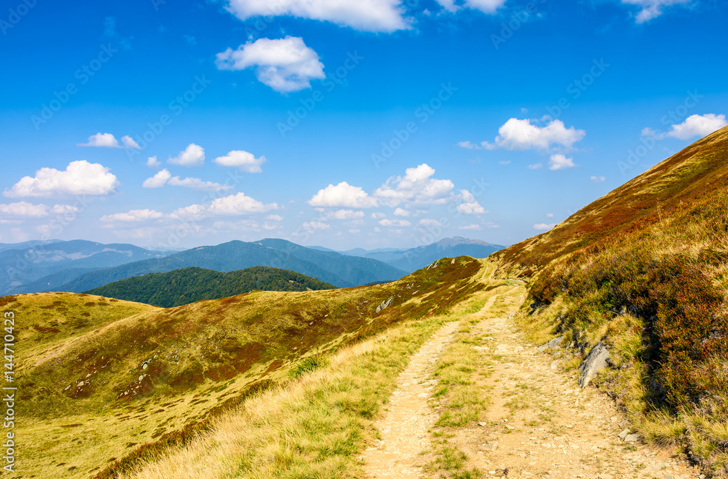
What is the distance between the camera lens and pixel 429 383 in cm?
1227

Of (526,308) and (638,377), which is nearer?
(638,377)

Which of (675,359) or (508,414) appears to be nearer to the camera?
(675,359)

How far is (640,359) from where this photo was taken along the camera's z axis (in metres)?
8.21

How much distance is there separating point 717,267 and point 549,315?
28.7 feet

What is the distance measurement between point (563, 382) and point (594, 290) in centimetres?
497

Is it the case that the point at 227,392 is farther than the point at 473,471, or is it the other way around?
the point at 227,392

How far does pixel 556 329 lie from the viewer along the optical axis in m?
14.0

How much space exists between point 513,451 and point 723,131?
108 meters

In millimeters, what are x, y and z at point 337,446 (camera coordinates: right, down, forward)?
(-676, 5272, 7491)

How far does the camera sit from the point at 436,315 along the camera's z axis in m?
29.7

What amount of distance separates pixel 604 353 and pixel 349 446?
8.39 m

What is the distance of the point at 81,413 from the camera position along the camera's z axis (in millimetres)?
64977

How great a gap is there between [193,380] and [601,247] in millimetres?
87767

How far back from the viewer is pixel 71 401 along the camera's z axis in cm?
6858

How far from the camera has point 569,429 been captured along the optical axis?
7470 mm

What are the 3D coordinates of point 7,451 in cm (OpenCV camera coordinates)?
(-5138, 3065, 4231)

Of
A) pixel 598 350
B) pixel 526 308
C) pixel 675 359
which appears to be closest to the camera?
pixel 675 359

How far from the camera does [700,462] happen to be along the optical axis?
5.11 m

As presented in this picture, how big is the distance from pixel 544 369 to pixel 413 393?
5234 millimetres

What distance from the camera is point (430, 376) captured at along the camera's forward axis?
1294cm

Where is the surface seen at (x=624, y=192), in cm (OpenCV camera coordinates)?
(5890, -1046, 6698)

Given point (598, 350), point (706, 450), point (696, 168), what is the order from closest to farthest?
point (706, 450), point (598, 350), point (696, 168)
